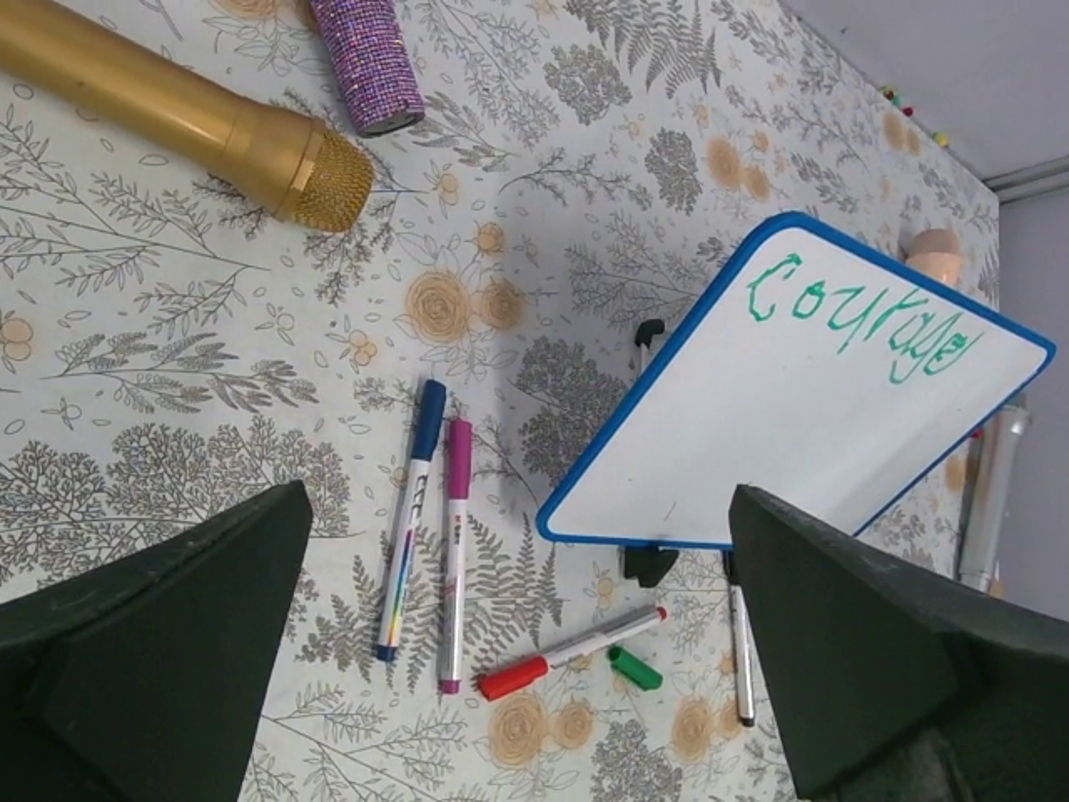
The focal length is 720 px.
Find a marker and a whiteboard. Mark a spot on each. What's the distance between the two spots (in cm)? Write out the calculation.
Marker: pixel (431, 401), depth ~ 37.4 cm
Whiteboard: pixel (830, 371), depth ~ 37.9 cm
Gap across the image ~ 21.1 cm
Depth gap = 37.9 - 37.4 = 0.5 cm
Distance = sqrt(gap across the image**2 + depth gap**2) = sqrt(21.1**2 + 0.5**2) = 21.1 cm
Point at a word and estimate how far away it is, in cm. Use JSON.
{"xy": [932, 350], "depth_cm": 40.0}
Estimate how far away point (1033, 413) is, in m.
0.82
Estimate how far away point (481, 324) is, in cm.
40.7
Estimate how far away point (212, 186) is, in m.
0.33
